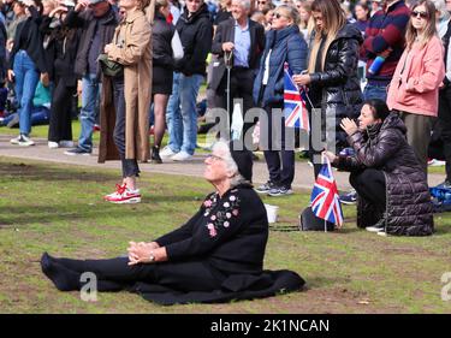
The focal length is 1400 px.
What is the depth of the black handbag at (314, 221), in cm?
1271.9
